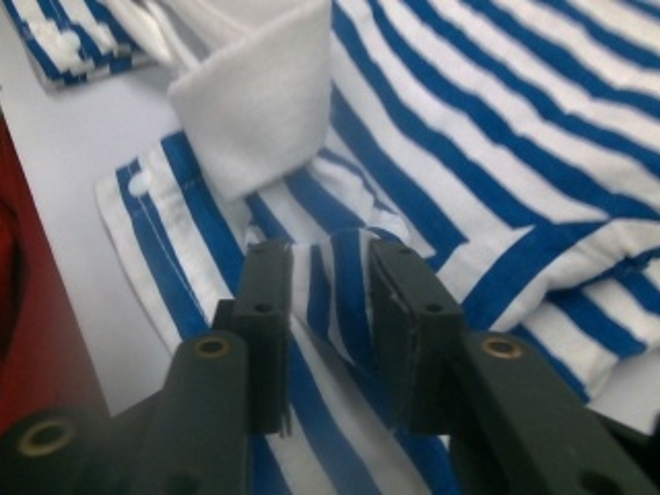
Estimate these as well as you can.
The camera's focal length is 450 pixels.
Prompt: Quick one: depth of point x=194, y=227?
Response: Around 126 mm.

Prompt: So how far away from us is point x=23, y=240 in this picture?
Response: 210 mm, roughly.

Prompt: Give the depth of point x=145, y=159 relative to the camera.
Response: Depth: 143 mm.

Prompt: Which is more close to camera, point x=19, y=199 or point x=524, y=314?
Response: Point x=524, y=314 sits closer.

Prompt: What's the depth of point x=139, y=368 in this frame?
Response: 121 mm from the camera.

Prompt: How far is point x=279, y=244 from me, looking through this camera?
Response: It's roughly 108 mm from the lens.

Prompt: Estimate, in the real 3D scene, the distance from point x=19, y=199 to point x=194, y=227.
Response: Looks like 151 mm.

